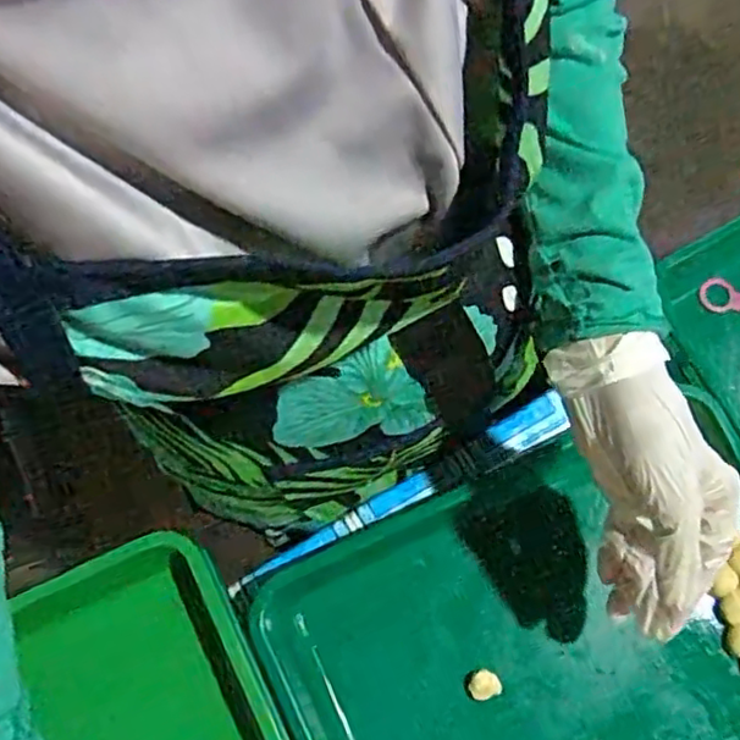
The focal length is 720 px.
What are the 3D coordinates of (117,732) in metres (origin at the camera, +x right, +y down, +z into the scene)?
(-0.156, 0.234, 0.479)

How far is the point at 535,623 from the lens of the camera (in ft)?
1.610

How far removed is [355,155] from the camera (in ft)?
0.710

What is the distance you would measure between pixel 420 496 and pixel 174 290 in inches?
13.49

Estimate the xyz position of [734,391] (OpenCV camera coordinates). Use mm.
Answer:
(292, 17, 530)

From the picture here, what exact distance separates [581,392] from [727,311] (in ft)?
0.881

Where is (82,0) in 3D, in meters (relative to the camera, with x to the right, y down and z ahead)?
(-0.052, -0.070, 0.160)

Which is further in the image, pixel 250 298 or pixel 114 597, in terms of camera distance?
pixel 114 597

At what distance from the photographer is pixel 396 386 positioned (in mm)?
366

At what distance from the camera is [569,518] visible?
51.1 cm

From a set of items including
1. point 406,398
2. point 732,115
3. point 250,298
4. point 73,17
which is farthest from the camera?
point 732,115

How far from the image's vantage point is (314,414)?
36.9 cm

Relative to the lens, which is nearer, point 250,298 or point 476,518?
point 250,298

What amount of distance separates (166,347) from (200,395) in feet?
0.089

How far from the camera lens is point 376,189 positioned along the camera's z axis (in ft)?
0.736

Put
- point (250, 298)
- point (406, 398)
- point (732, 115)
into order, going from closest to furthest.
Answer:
point (250, 298) < point (406, 398) < point (732, 115)

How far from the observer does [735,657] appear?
45.8 cm

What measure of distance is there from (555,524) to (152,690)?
29.6 centimetres

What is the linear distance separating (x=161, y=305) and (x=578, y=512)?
380mm

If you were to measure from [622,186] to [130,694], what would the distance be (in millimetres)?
435

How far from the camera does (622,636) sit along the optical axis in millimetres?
479

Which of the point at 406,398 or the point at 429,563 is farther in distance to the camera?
the point at 429,563

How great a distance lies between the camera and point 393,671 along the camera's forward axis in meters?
0.498
